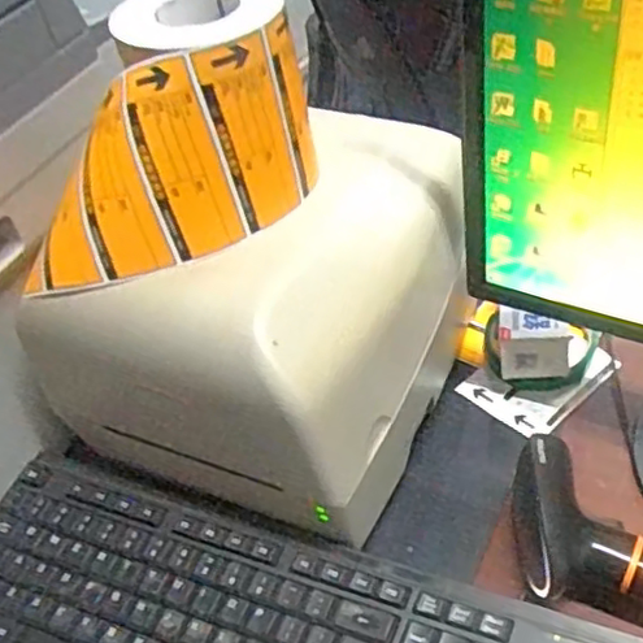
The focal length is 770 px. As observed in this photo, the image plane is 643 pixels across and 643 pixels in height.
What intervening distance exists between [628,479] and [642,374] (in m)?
0.091

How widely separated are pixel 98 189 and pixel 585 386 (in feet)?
1.137

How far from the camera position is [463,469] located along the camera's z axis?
51.7 centimetres

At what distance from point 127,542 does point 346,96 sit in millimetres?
842

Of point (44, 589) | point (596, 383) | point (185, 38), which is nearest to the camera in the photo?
point (185, 38)

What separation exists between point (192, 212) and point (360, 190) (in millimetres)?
102

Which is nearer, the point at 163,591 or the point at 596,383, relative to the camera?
the point at 163,591

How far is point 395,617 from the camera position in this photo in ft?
1.383

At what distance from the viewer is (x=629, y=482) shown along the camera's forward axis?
48.1 centimetres

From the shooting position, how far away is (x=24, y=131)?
470mm

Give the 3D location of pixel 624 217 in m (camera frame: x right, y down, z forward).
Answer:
(0.167, -0.057, 0.414)

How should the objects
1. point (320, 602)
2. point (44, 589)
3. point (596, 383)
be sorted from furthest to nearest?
point (596, 383)
point (44, 589)
point (320, 602)

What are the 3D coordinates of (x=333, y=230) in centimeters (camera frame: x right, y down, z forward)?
(0.8, -4.9, 43.4)

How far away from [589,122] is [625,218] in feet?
0.197

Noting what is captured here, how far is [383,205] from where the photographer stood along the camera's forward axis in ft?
1.506

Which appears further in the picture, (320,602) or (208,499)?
(208,499)

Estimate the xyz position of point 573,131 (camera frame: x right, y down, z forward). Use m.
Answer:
(0.130, -0.097, 0.395)

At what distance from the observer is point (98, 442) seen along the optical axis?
52.0 centimetres

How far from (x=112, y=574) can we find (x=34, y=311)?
164 millimetres

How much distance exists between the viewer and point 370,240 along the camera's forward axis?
1.458ft

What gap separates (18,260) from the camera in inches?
19.31

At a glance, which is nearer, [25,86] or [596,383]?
[25,86]

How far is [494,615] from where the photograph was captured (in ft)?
1.335
